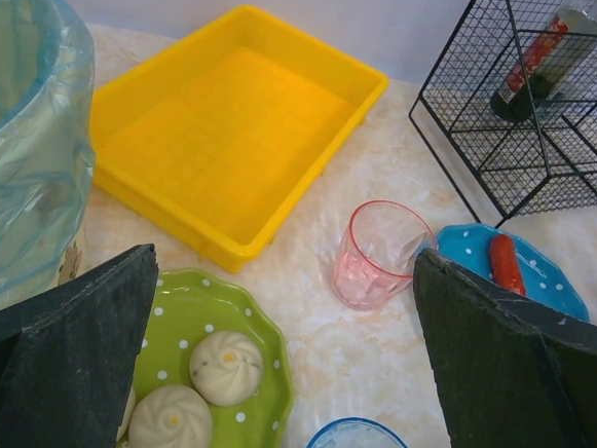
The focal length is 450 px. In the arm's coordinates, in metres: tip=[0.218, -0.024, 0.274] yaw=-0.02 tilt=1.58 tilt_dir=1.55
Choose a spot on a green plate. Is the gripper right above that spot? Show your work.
Green plate: pixel (201, 306)
Going straight down, the gripper lands at: (213, 431)
Offset right in the image: about -0.018 m
Offset up in the image: about 0.109 m
Image right, in the arm's axes = (cos(yaw), sin(yaw)) = (cos(-0.02), sin(-0.02)) = (1.000, -0.020)
Image up, in the arm's axes = (-sin(yaw), cos(yaw)) = (0.020, 1.000)
Move = offset right * image right + offset up * image up = -0.018 * (1.000, -0.020) + 0.109 * (0.020, 1.000) = (-0.016, 0.109) m
Target = tip + move = (0.218, -0.024) + (-0.016, 0.109) = (0.202, 0.085) m
Distance to move = sqrt((-0.016)^2 + 0.109^2) = 0.110 m
Lined up (within 0.02 m)? 0.110 >= 0.02, so no
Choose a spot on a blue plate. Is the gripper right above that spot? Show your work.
Blue plate: pixel (462, 239)
Going straight down, the gripper lands at: (213, 431)
Offset right in the image: about 0.274 m
Offset up in the image: about 0.225 m
Image right, in the arm's axes = (cos(yaw), sin(yaw)) = (cos(-0.02), sin(-0.02)) = (1.000, -0.020)
Image up, in the arm's axes = (-sin(yaw), cos(yaw)) = (0.020, 1.000)
Move = offset right * image right + offset up * image up = 0.274 * (1.000, -0.020) + 0.225 * (0.020, 1.000) = (0.279, 0.220) m
Target = tip + move = (0.218, -0.024) + (0.279, 0.220) = (0.497, 0.196) m
Distance to move = sqrt(0.279^2 + 0.220^2) = 0.355 m
Lined up (within 0.02 m)? 0.355 >= 0.02, so no
